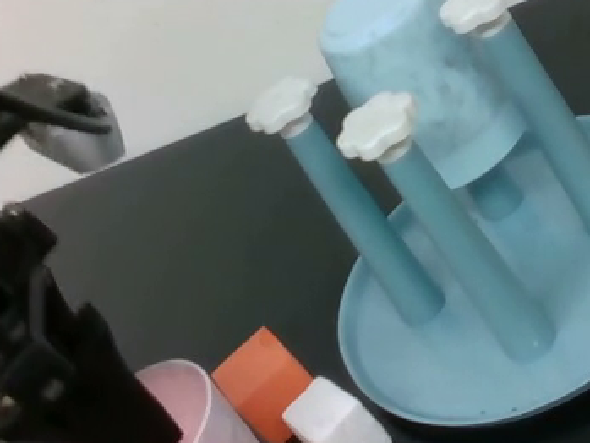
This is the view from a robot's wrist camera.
measured depth of the spot at pixel [464, 0]: 362 mm
pixel of the cup: [423, 73]
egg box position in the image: not found
depth reading for the spot at pixel [367, 203]: 403 mm
